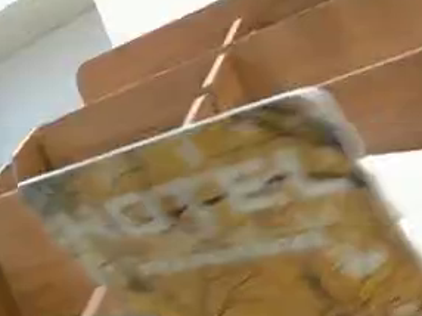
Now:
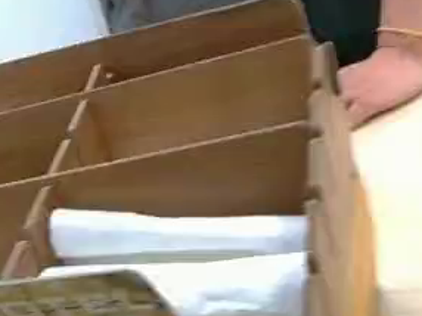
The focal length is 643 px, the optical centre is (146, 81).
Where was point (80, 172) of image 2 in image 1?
[217, 119]
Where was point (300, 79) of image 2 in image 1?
out of view
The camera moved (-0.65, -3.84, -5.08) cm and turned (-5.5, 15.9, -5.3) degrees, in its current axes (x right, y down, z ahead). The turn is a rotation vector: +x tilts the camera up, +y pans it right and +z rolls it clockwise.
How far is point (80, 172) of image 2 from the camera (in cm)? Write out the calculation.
Same point in image 1: (217, 119)
Lens distortion: small
Without the rotation = (217, 119) rotated by (5.5, -15.9, 5.3) degrees = (36, 55)
Disparity in y = 55 - 172 = -117 px
Pixels from centre = 55 - 81 = -26 px
Depth = (focal length · move down - pixels from centre · move ahead) / disparity = (643 · (-3.84) - (-26) · (-5.08)) / (-117) = (-2469.12 - 132.08) / (-117) = -2601.2 / (-117) = 22.2 cm
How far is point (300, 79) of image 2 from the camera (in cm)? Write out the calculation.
Same point in image 1: out of view, so can't triangulate
Depth ≈ 24.4 cm
